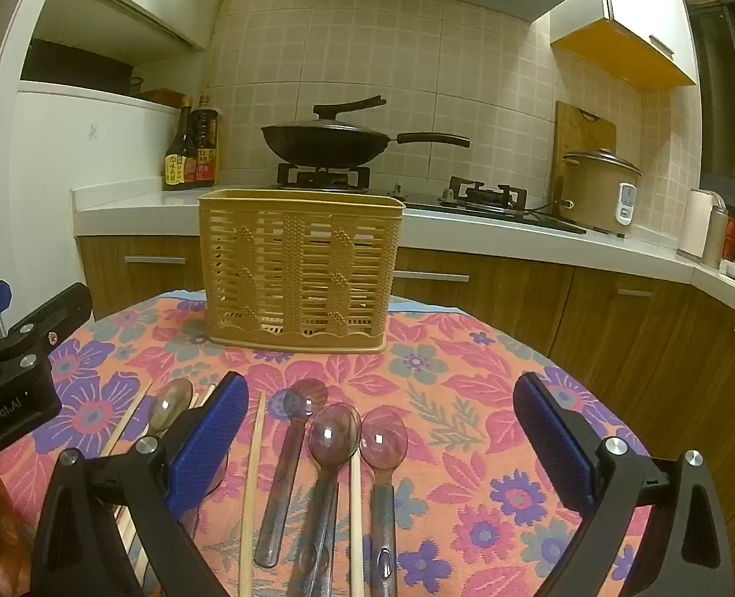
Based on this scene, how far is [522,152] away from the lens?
0.973 m

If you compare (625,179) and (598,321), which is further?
(625,179)

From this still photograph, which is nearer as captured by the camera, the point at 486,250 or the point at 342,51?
the point at 486,250

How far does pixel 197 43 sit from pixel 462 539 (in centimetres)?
128.8

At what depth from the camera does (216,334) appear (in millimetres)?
305

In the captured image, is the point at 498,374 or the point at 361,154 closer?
the point at 498,374

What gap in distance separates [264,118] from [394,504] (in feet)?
3.574

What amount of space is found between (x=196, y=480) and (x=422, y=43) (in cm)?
119.1

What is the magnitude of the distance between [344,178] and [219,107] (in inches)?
23.31

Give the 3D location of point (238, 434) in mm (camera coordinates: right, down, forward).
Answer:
(-92, 97, 205)

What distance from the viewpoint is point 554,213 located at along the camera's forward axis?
984 mm

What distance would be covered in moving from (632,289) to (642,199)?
2.643ft

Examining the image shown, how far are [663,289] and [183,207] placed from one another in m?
1.032

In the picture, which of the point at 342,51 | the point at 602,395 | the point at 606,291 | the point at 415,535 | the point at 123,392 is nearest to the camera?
the point at 415,535

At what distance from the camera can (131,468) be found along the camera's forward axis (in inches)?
2.12

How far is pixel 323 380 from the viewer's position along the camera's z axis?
0.902ft

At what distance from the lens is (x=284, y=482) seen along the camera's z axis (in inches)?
6.88

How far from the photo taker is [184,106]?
68.1cm

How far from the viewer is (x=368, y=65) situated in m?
0.858

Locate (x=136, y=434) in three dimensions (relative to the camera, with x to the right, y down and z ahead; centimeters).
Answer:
(-17.1, 10.1, 18.0)

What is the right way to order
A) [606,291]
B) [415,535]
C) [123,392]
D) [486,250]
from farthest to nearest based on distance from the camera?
[606,291] → [486,250] → [123,392] → [415,535]

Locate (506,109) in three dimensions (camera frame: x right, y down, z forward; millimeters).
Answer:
(474, -655, 913)

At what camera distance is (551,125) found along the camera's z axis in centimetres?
92.7
